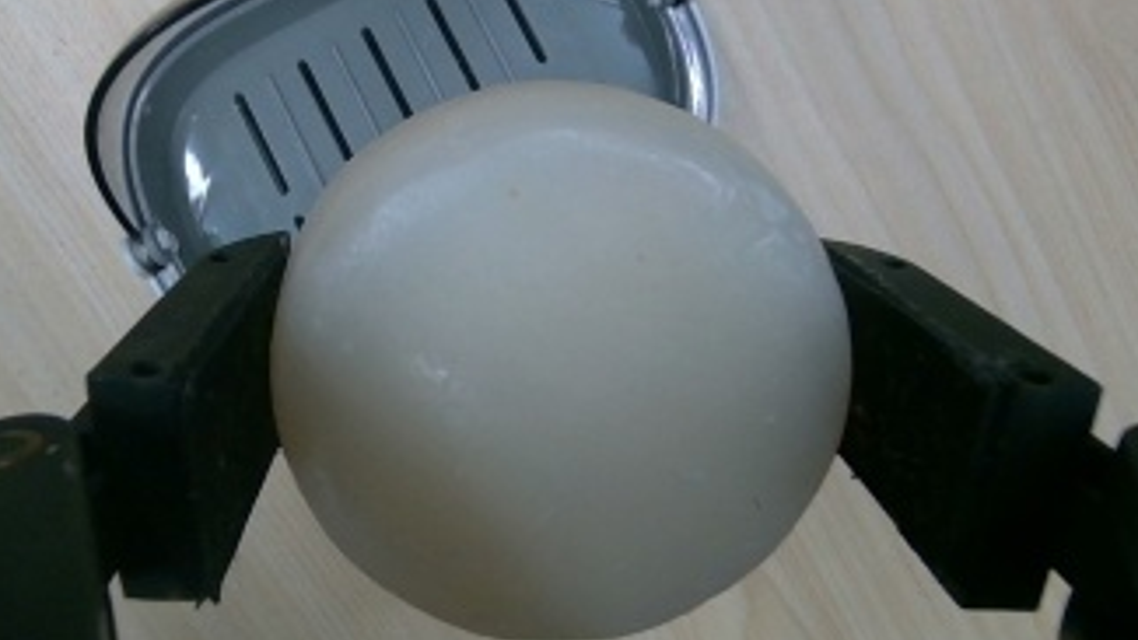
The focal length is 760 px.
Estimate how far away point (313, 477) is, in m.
0.087
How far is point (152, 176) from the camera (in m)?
0.166
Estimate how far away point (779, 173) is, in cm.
21.4
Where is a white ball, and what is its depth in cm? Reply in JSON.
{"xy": [565, 340], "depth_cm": 7.8}
